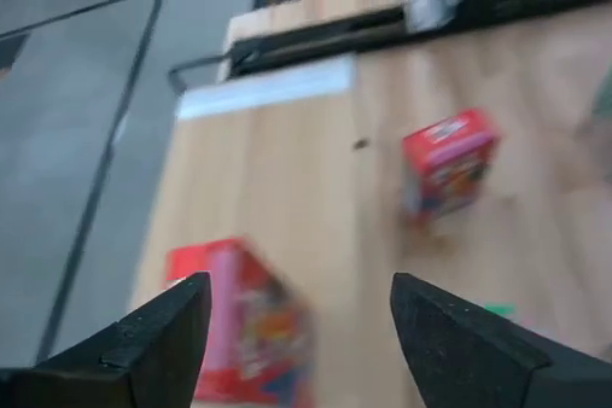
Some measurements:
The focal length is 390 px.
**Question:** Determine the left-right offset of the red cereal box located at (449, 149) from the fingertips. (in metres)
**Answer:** right by 0.15 m

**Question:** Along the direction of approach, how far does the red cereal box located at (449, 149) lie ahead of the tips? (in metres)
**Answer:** 0.24 m

